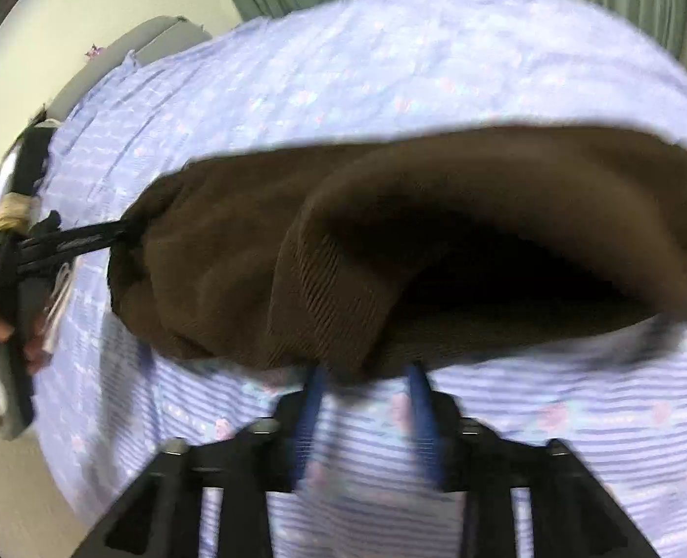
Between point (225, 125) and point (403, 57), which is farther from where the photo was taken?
point (225, 125)

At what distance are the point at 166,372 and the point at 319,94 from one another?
0.325m

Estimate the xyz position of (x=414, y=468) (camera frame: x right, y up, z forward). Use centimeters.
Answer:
(3.4, -9.4, 12.5)

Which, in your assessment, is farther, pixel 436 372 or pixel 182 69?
pixel 182 69

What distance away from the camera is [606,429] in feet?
0.312

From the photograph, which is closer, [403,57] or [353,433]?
[353,433]

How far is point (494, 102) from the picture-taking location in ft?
0.717

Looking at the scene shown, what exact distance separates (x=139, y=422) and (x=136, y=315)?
0.096 meters

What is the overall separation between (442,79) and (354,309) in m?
0.277

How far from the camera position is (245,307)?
0.150m

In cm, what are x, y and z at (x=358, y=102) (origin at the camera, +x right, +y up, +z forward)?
(1.2, 18.1, 27.1)

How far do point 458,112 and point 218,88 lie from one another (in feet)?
1.547

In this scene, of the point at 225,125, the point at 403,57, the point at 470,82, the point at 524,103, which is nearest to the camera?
the point at 524,103

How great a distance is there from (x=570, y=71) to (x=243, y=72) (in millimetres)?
540

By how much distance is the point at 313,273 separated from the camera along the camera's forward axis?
111 millimetres

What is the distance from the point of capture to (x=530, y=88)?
0.215 metres

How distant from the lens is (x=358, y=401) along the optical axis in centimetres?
15.0

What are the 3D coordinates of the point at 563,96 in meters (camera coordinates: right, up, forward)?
(0.215, 0.188, 0.199)

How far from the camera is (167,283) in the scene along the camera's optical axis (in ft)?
0.568

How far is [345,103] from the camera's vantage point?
277 millimetres

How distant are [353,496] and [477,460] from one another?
9.9cm

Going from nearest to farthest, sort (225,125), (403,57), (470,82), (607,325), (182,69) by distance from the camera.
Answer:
1. (607,325)
2. (470,82)
3. (403,57)
4. (225,125)
5. (182,69)

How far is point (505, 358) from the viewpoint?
0.134 m
